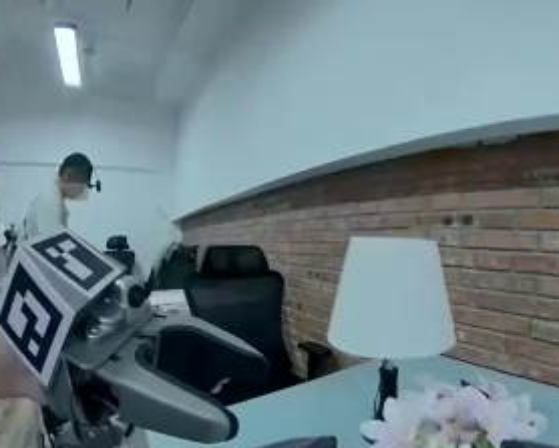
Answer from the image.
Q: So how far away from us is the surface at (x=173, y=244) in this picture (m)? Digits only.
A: 3.80
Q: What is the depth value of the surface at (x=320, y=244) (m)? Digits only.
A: 1.44
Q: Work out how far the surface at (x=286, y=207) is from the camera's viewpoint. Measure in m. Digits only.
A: 1.78
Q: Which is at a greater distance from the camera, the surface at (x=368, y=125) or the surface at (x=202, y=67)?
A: surface at (x=202, y=67)
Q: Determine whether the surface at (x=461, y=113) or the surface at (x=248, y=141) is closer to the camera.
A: surface at (x=461, y=113)
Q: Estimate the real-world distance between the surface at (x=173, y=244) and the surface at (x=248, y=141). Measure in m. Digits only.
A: 2.17
